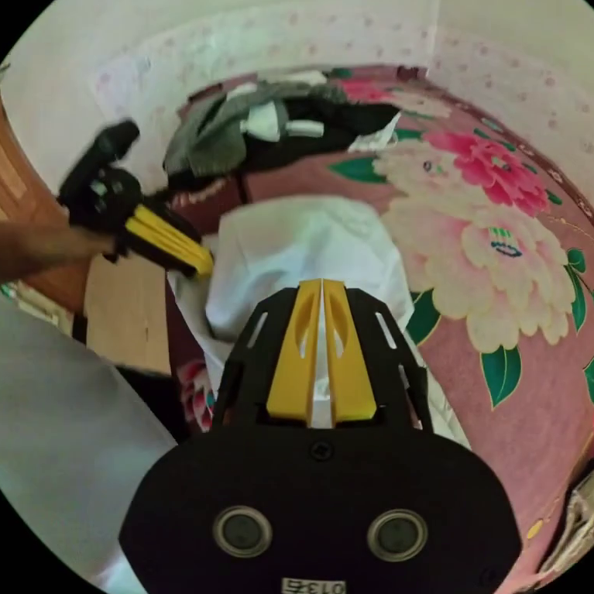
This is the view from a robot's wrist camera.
In camera coordinates, the spot at pixel 456,283 has a depth of 39.3 cm.
The image puts the spot at pixel 374,399 at a depth of 6.2 cm.
Relative to the camera, the spot at pixel 341,149 sits at a depth of 63.1 cm.
The distance from the camera to the spot at pixel 259,107 exceeds that to the spot at pixel 482,274 by 19.6 cm.
The range from the camera to the spot at pixel 420,296 is 39.0 cm.
